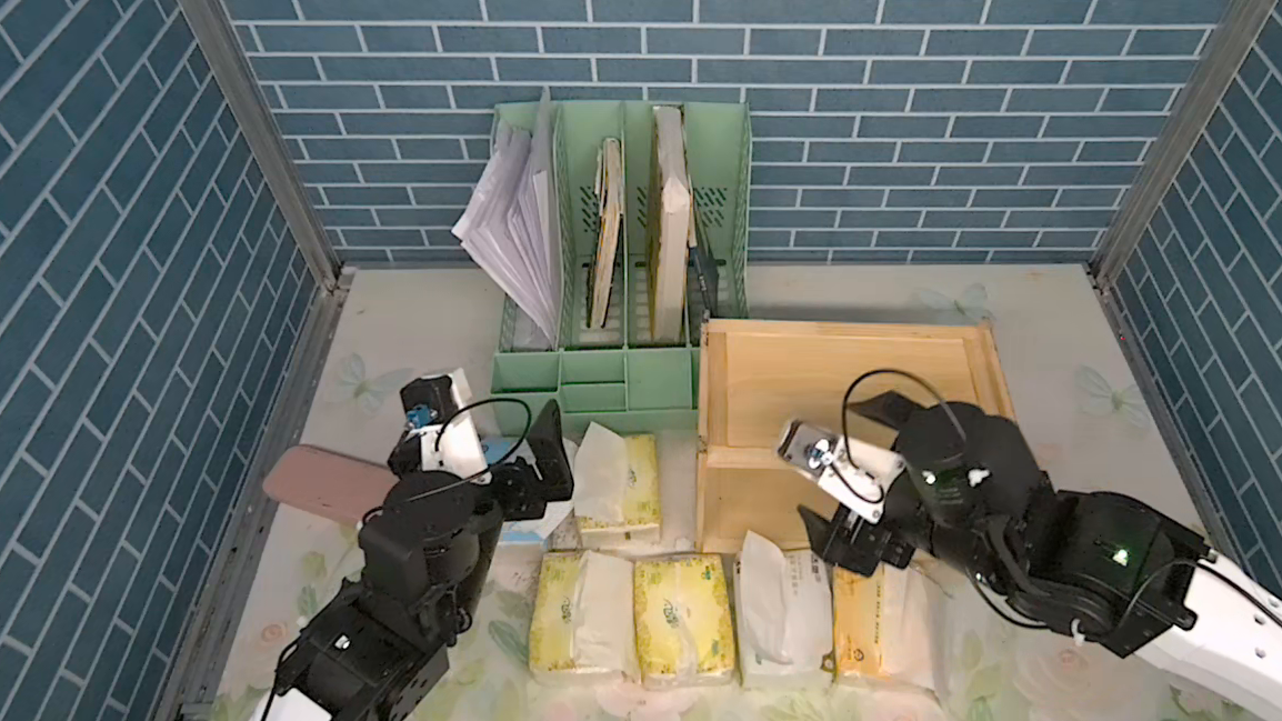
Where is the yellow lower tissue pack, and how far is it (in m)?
(687, 622), 0.854 m
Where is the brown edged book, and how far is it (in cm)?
(610, 156), 107.4 cm
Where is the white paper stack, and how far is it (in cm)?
(510, 220), 92.3 cm
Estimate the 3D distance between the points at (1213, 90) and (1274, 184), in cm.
17.3
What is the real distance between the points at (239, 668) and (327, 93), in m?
0.69
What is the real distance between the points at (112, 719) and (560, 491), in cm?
54.6
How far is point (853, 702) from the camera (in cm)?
84.0
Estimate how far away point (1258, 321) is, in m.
0.95
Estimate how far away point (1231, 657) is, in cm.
43.8
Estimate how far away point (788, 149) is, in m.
1.11
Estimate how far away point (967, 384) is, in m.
0.84
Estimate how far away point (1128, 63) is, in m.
1.02
